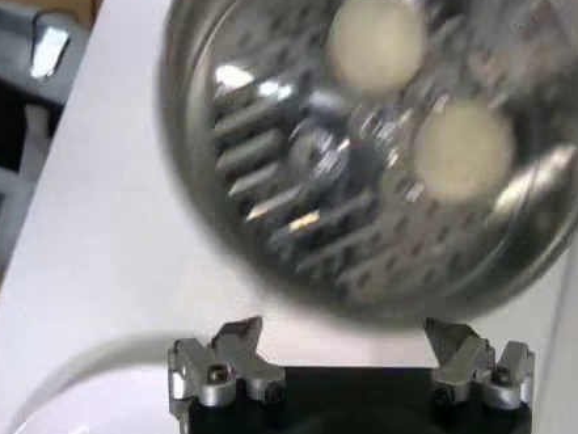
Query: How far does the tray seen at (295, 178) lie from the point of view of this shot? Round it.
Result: 33 cm.
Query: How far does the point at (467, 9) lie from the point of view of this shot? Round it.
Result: 34 cm.
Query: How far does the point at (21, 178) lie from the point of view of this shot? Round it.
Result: 95 cm.
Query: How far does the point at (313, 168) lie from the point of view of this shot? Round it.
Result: 34 cm.
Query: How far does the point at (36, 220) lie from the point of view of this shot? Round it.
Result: 46 cm.
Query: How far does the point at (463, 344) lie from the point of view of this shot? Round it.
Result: 18 cm.
